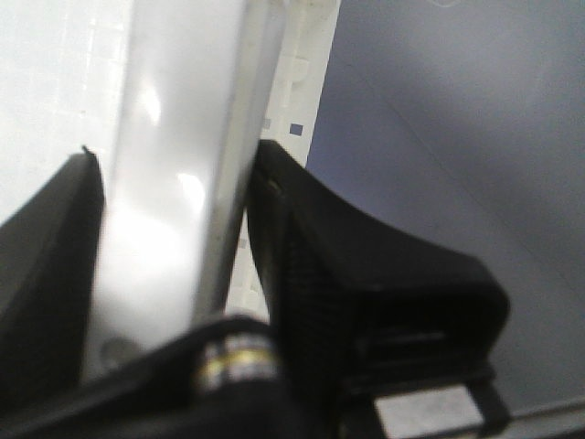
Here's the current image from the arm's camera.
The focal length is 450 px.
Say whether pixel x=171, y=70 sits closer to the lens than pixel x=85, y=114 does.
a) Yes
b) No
a) Yes
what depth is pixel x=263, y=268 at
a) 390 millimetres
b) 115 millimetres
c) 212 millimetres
b) 115 millimetres
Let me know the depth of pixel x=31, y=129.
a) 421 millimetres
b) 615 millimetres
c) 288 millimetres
c) 288 millimetres
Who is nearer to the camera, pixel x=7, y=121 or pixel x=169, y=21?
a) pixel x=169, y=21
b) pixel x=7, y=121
a) pixel x=169, y=21
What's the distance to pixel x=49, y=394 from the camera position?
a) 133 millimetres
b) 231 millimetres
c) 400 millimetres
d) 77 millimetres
d) 77 millimetres
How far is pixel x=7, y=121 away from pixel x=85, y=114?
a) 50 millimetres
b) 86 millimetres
a) 50 millimetres
